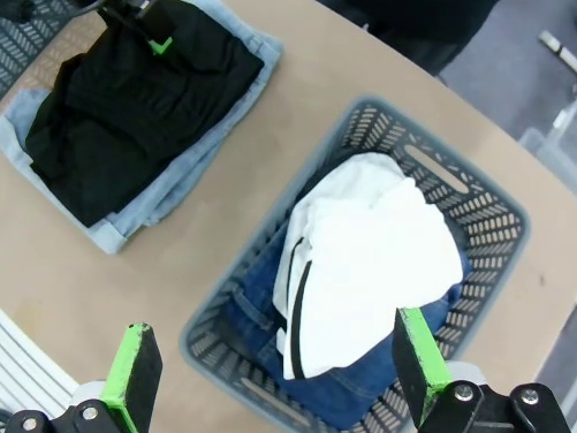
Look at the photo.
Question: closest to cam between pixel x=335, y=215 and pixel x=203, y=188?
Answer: pixel x=335, y=215

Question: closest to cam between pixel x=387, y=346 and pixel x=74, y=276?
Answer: pixel x=387, y=346

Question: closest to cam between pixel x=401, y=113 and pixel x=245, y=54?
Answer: pixel x=401, y=113

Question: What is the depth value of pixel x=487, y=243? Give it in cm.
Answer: 43.7 centimeters

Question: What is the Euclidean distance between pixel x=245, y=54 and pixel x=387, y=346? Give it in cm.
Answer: 34.5 centimeters

